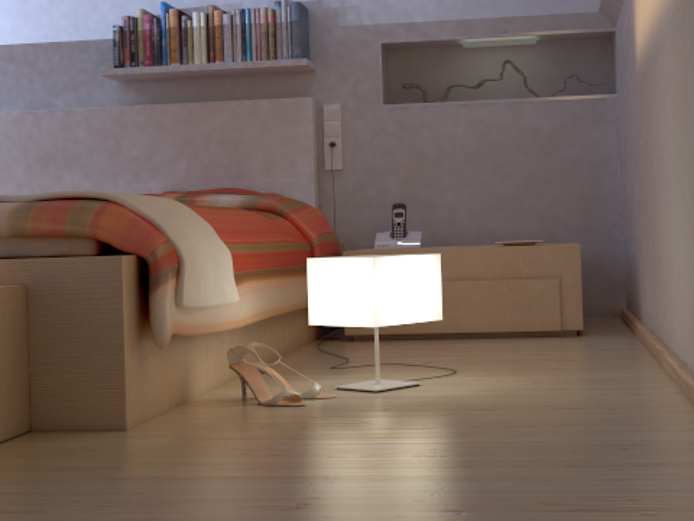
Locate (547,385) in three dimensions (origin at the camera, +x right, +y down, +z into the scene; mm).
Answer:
(494, 307, 3170)

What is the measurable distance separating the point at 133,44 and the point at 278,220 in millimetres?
1526

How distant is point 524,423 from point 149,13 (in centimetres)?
362

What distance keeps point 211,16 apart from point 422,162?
1114mm

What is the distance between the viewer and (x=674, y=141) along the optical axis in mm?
3141

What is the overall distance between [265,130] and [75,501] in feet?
12.3

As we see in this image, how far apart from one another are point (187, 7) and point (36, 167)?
980 mm

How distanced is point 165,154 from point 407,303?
273 centimetres

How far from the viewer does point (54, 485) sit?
2.08 metres

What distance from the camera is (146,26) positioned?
18.2 feet

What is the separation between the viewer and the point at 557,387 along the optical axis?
10.3 feet

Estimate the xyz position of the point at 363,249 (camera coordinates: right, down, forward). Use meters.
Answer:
(0.07, -0.04, 5.12)

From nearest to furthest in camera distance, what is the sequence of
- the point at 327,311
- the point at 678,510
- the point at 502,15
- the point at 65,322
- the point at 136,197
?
the point at 678,510
the point at 65,322
the point at 136,197
the point at 327,311
the point at 502,15

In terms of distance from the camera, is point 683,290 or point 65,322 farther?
point 683,290

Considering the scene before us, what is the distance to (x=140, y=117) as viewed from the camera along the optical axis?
223 inches

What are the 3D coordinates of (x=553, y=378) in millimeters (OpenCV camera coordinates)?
(532, 303, 3319)

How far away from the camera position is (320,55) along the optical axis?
5642mm

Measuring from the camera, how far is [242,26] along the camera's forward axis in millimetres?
5492

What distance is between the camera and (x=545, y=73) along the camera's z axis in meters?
5.79

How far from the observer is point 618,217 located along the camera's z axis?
5458 millimetres

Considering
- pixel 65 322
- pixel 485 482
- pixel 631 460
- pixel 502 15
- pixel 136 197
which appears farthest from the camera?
pixel 502 15

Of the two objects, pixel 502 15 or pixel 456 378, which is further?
pixel 502 15

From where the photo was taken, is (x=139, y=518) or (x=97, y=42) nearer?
(x=139, y=518)
